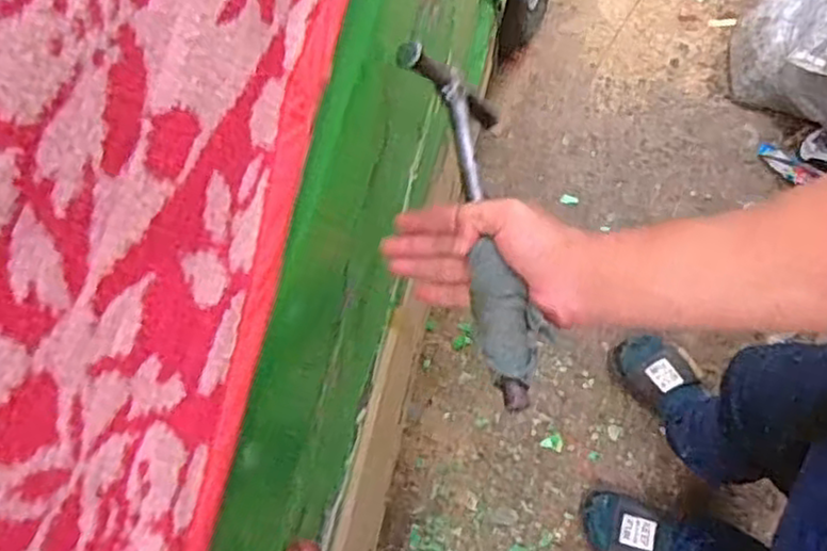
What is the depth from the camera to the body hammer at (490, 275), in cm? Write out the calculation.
Opposite edges: (419, 42), (522, 410)
Real span parallel to the image plane ≈ 25.0 cm
Span in pixels = sqrt((522 - 419)^2 + (410 - 42)^2) = 382 px
Focal length ≈ 750 px
Depth = focal length * real span / span in pixels = 750 * 25.0 / 382 = 49.1 cm
